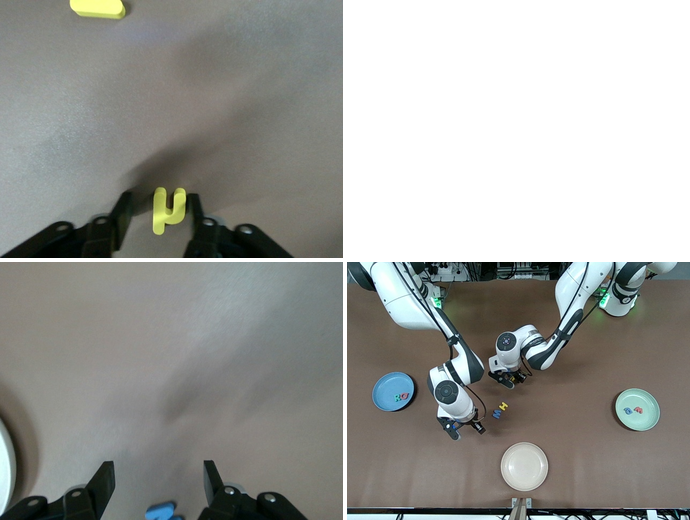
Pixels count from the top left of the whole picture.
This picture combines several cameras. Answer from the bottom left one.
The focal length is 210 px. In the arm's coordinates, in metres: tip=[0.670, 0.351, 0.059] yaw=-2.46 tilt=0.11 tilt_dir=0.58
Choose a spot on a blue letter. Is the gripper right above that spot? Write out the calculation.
Blue letter: pixel (160, 511)
Going straight down, the gripper lands at: (168, 441)
Gap right in the image ≈ -0.008 m
Gap up in the image ≈ -0.076 m
Image right, in the arm's axes = (cos(yaw), sin(yaw)) = (cos(-2.46), sin(-2.46)) = (-0.777, -0.630)
Image up, in the arm's axes = (-sin(yaw), cos(yaw)) = (0.630, -0.777)
Move = gap right × image right + gap up × image up = -0.008 × (-0.777, -0.630) + (-0.076) × (0.630, -0.777) = (-0.042, 0.064) m
Target = tip + move = (0.670, 0.351) + (-0.042, 0.064) = (0.628, 0.415) m
Distance to move = √((-0.042)² + 0.064²) = 0.077 m
Lined up (within 0.02 m)? 0.077 ≥ 0.02, so no
